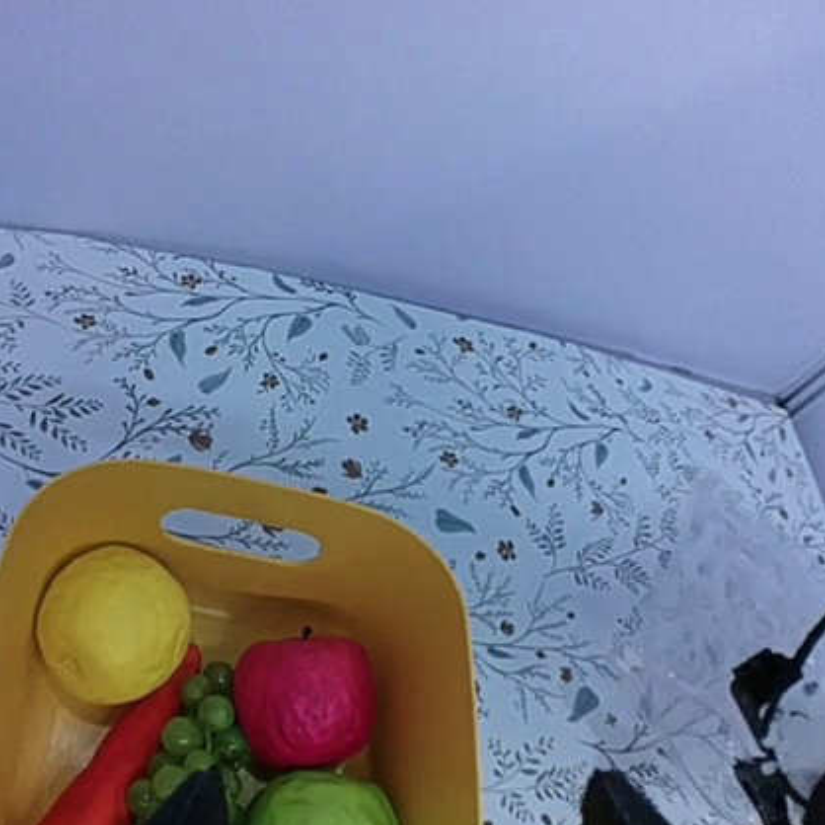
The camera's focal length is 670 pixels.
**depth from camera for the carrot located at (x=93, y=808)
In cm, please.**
26.1 cm

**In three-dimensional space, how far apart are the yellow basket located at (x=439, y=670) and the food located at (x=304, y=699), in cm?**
6.5 cm

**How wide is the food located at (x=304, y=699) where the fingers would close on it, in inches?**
2.7 in

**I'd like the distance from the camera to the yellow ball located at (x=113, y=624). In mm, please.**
278 mm

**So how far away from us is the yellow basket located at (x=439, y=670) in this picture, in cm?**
30.9 cm

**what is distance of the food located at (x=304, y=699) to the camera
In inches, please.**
11.8 in

